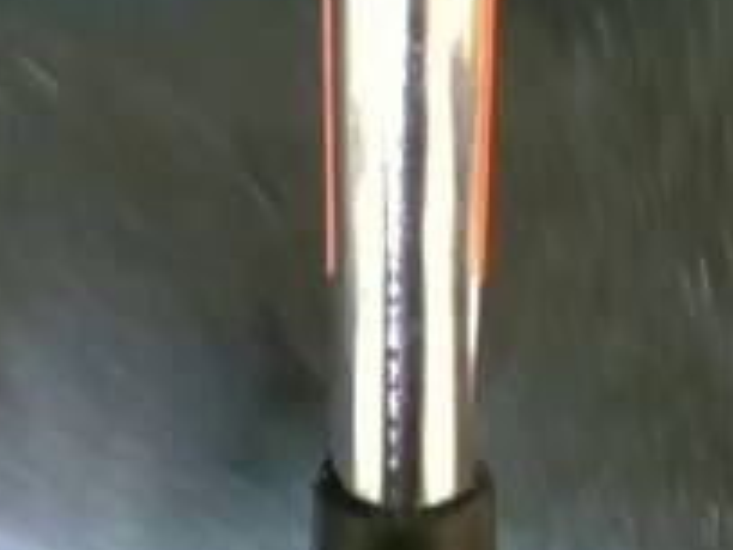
Distance of the surface at x=159, y=59 from camera < 100 millimetres?
Answer:
no
What's the distance between the surface at x=558, y=364 and the surface at x=540, y=19?
Answer:
71 millimetres
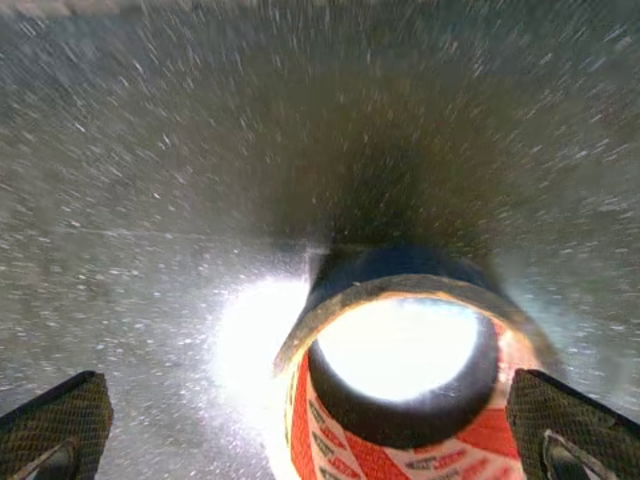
Distance of the surface at x=202, y=314 from camera < 130 millimetres?
Answer:
no
What's the distance between the tape roll at pixel x=408, y=367 and the surface at x=231, y=399?
Answer:
77 millimetres
